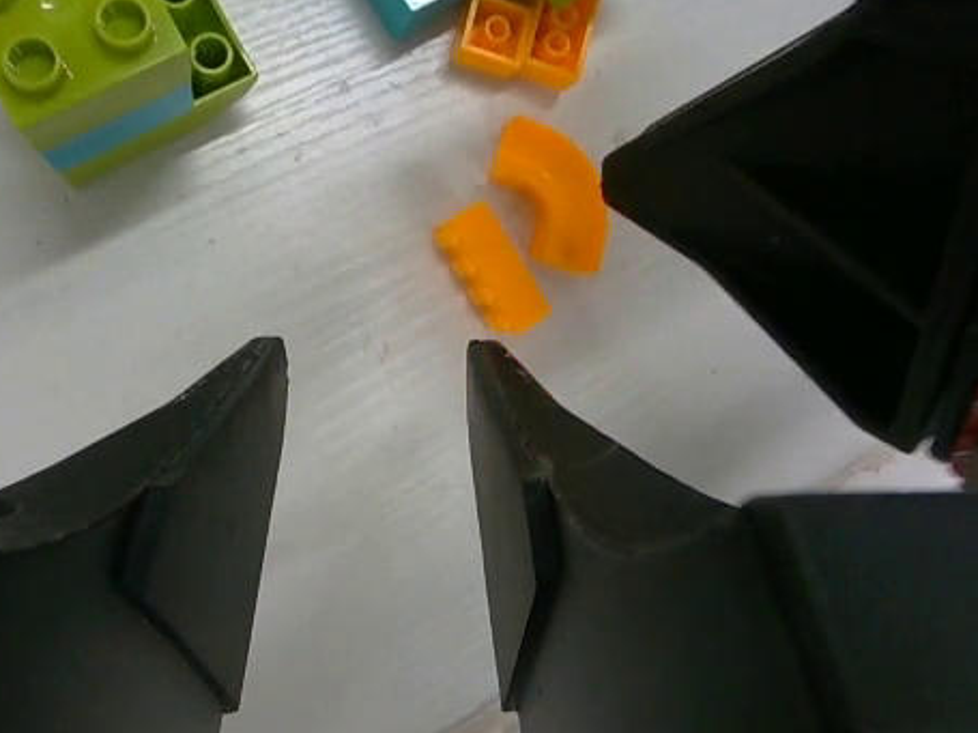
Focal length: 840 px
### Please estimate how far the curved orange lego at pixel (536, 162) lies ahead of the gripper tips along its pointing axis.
The gripper's remaining advance to be level with the curved orange lego at pixel (536, 162) is 71 mm.

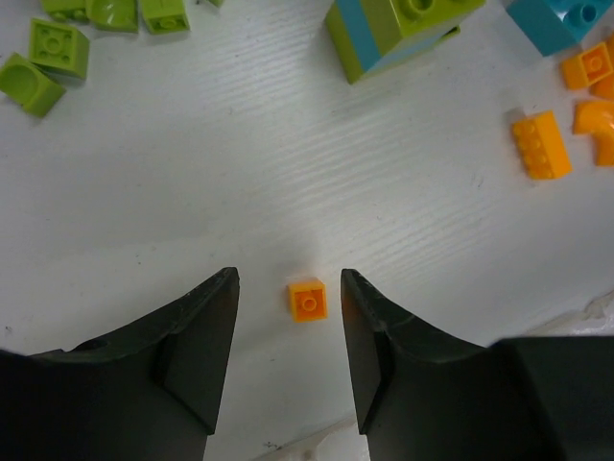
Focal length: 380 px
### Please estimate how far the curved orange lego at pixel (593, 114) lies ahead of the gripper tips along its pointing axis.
The gripper's remaining advance to be level with the curved orange lego at pixel (593, 114) is 86 mm.

